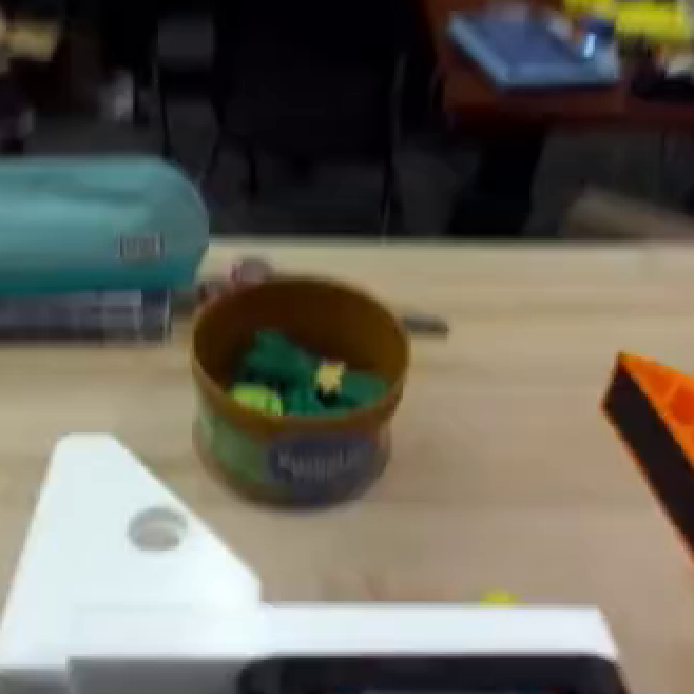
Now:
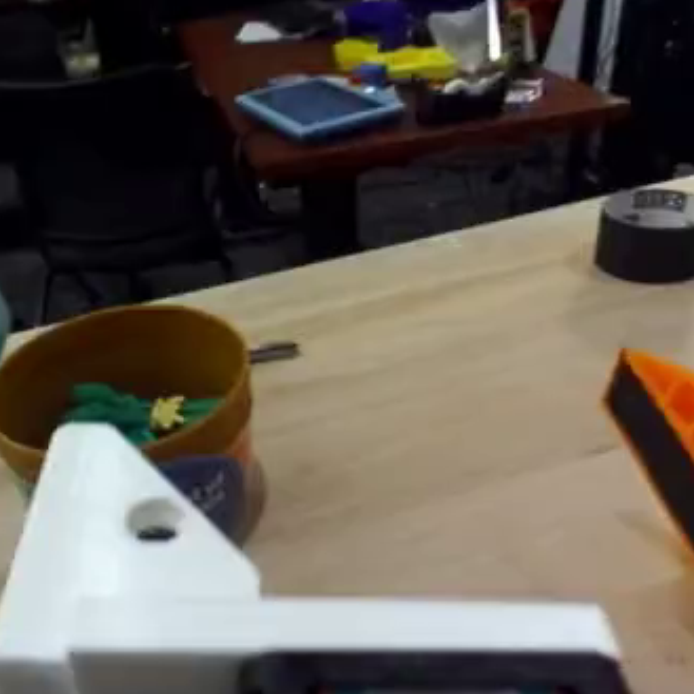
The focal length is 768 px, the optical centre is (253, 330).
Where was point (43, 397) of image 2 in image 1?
[229, 335]
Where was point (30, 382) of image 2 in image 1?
[221, 323]
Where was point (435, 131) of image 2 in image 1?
[646, 110]
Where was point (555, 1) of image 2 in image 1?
out of view
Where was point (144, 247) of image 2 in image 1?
[316, 142]
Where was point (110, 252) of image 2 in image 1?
[283, 139]
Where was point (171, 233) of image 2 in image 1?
[346, 134]
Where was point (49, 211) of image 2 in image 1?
[236, 86]
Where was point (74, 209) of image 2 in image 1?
[260, 90]
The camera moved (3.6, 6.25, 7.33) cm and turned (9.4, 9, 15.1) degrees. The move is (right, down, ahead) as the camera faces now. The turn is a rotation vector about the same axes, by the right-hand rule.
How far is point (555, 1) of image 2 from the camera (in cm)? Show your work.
Same point in image 1: out of view, so can't triangulate
Depth ≈ 340.6 cm
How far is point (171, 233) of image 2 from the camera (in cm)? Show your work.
Same point in image 1: (346, 134)
Lens distortion: small
With the camera's turn undone = (346, 134) rotated by (-9.4, -9, -15.1) degrees = (189, 262)
Shift in y = 262 − 233 = 29 px
Pixels from centre = 262 − 330 = -68 px
Depth = (focal length × move down − pixels from centre × move ahead) ÷ shift = (768 × 6.25 − (-68) × 7.33) ÷ 29 = (4800 − (-498.44)) ÷ 29 = 5298.44 ÷ 29 = 182.7 cm
